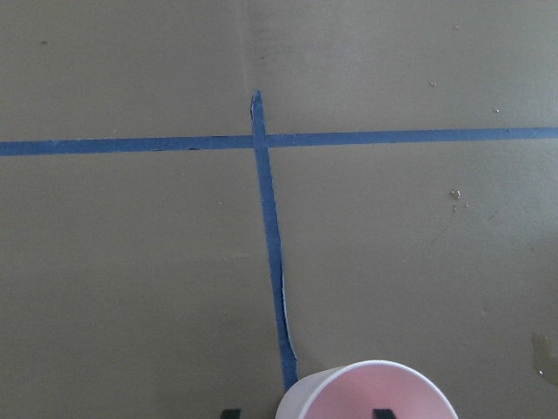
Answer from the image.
Checking: how far is the spot at x=453, y=145 from my camera right now? Answer in cm. A rough figure will do. Answer in a sentence.
=> The spot at x=453, y=145 lies at roughly 32 centimetres from the camera.
need distance the spot at x=453, y=145 to the spot at x=500, y=195
Answer in cm. A rough figure will do. Answer in a sentence.
=> The spot at x=500, y=195 lies at a distance from the spot at x=453, y=145 of about 5 centimetres.
Which of these is closer to the viewer: the spot at x=422, y=195 or the spot at x=43, y=123? Answer in a sentence.
=> Weighing the spot at x=422, y=195 against the spot at x=43, y=123 for camera distance, the nearer is the spot at x=43, y=123.
